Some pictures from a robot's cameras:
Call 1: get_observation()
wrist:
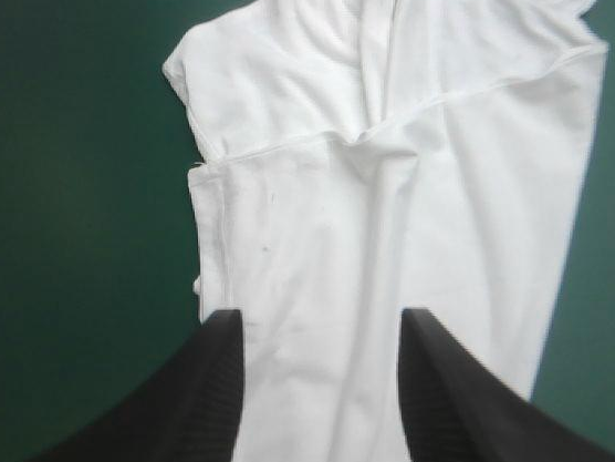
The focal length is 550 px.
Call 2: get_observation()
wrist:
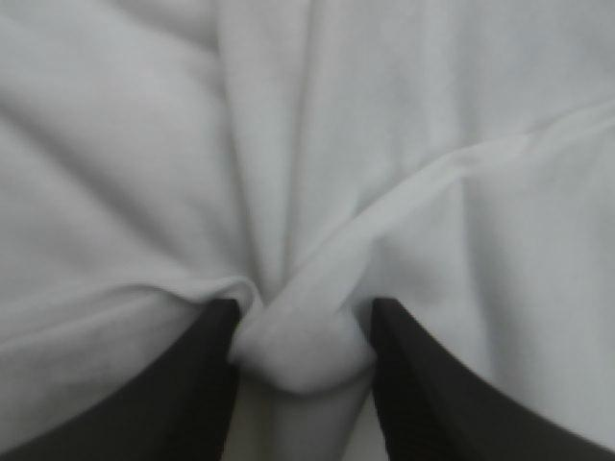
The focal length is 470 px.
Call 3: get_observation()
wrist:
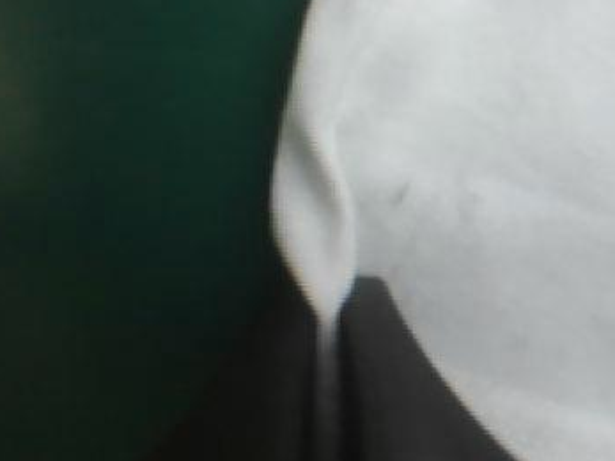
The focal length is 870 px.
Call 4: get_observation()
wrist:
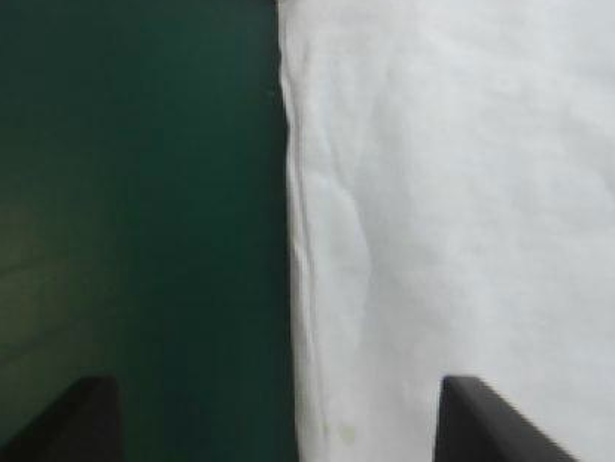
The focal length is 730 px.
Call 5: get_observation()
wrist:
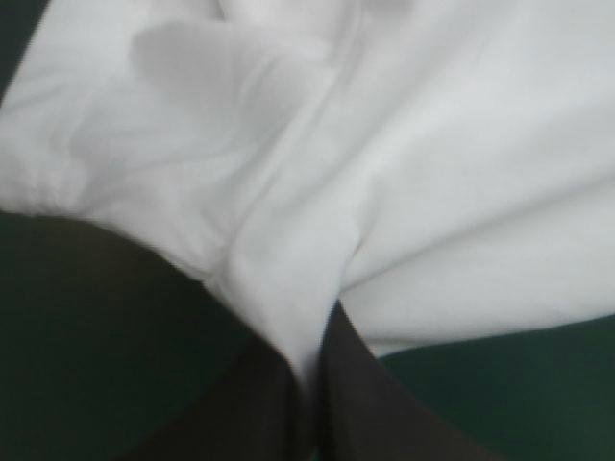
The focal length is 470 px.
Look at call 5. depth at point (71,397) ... 181 millimeters.
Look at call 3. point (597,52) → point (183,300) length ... 63 millimeters.
